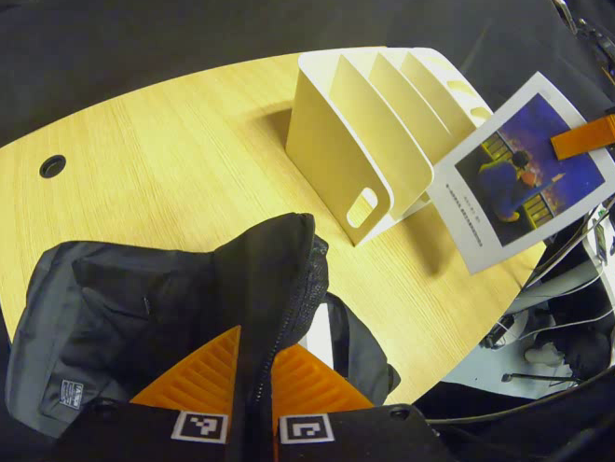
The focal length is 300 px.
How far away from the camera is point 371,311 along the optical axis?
1.316 ft

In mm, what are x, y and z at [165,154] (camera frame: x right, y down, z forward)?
(-233, -145, 440)

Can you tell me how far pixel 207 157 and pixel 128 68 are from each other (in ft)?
0.906

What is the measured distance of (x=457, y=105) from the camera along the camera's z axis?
41.9 centimetres

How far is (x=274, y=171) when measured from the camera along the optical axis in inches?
18.51

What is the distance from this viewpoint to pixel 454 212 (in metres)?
0.360

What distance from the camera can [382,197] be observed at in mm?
334

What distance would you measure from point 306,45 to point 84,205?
67.4 cm

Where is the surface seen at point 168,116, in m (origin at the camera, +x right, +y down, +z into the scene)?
(-0.255, -0.247, 0.477)

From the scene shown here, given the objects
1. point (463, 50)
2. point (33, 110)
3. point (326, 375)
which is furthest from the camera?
point (463, 50)

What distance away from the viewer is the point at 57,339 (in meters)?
0.208

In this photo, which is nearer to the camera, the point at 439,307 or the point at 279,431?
the point at 279,431

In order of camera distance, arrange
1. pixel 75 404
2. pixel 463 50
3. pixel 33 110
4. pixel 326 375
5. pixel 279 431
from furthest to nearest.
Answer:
1. pixel 463 50
2. pixel 33 110
3. pixel 75 404
4. pixel 326 375
5. pixel 279 431

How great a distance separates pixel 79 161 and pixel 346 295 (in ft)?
1.664

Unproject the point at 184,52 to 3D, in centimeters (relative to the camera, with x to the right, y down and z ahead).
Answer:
(-23.0, -40.9, 46.1)

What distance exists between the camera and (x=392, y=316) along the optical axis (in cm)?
40.5

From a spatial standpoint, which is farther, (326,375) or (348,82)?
(348,82)

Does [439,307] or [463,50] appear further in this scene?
[463,50]

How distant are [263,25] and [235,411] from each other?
704mm

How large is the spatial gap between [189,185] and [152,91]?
29.8cm

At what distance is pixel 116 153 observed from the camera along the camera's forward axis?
419mm

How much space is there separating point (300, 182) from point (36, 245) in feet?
1.459

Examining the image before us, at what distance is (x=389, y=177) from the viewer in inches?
16.51
